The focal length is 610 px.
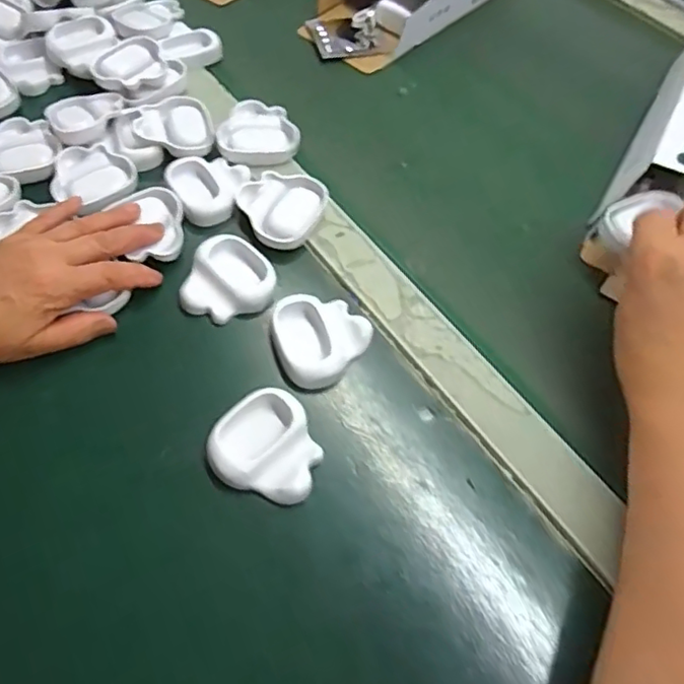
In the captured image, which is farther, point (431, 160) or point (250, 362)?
point (431, 160)

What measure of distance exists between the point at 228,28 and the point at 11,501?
464 millimetres

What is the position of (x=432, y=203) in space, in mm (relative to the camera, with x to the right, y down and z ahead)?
(67, -109, 480)

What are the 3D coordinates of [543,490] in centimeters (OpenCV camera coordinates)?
(10.9, 8.1, 37.7)

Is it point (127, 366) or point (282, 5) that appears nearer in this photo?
point (127, 366)

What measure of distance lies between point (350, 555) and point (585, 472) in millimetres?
141

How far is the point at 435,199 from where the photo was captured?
1.578 ft

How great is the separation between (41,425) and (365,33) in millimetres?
451

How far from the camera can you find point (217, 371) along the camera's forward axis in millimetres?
391

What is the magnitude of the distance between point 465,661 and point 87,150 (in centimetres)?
42.1

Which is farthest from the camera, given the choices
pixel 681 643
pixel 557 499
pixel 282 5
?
pixel 282 5

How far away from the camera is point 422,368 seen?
40.5cm

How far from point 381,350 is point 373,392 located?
0.029 m

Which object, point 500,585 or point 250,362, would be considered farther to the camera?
point 250,362

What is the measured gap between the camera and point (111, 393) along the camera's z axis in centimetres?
37.5

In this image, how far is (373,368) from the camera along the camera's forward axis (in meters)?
0.401

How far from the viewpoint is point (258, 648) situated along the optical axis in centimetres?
32.5

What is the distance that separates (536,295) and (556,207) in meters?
0.071

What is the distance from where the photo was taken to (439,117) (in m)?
0.515

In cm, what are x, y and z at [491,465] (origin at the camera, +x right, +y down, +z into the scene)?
(8.2, 6.9, 37.9)

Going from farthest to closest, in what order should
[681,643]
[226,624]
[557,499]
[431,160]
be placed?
[431,160], [557,499], [226,624], [681,643]

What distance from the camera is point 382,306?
42.7 cm

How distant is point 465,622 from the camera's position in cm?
34.1
